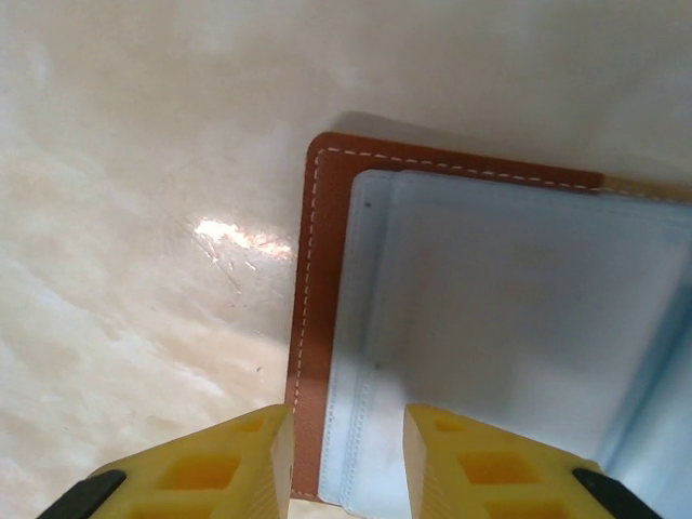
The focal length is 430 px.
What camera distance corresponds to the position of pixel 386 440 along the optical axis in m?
0.112

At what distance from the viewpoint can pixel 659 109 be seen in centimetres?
7.8

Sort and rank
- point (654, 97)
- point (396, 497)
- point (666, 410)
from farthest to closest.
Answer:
point (396, 497) > point (666, 410) > point (654, 97)

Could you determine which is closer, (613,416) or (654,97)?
(654,97)

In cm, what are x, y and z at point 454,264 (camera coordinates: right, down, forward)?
(2.3, 0.0, 9.2)

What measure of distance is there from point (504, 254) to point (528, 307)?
14 mm

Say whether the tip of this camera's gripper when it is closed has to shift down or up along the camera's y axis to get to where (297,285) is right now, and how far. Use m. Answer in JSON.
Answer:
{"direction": "up", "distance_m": 0.030}

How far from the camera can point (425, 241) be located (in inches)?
3.58

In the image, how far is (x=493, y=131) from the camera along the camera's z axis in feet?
0.276

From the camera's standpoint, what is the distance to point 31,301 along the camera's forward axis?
121 millimetres

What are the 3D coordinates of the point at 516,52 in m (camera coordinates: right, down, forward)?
(0.032, -0.039, 0.078)

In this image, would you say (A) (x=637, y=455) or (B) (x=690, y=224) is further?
(A) (x=637, y=455)

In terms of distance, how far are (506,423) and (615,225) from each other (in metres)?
0.054

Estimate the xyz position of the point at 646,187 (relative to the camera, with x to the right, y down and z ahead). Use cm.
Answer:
(5.9, -1.5, 8.3)

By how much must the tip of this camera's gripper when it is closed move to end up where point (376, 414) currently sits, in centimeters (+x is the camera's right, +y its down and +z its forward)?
(0.7, 0.4, 1.6)

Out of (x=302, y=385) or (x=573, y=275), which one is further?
(x=302, y=385)

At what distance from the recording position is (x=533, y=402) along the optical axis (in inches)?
4.01

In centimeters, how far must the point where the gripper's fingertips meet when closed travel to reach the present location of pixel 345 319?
2.4

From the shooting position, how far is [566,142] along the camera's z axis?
82 mm

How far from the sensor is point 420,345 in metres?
0.100

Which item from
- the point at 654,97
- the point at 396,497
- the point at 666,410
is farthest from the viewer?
the point at 396,497

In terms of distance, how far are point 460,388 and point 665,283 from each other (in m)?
0.049

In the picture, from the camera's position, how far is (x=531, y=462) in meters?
0.066

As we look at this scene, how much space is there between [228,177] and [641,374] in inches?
4.11

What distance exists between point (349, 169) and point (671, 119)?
6.1 centimetres

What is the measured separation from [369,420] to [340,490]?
2.9 cm

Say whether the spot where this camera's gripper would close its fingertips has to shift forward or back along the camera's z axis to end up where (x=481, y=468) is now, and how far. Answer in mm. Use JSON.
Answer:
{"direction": "back", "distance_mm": 22}
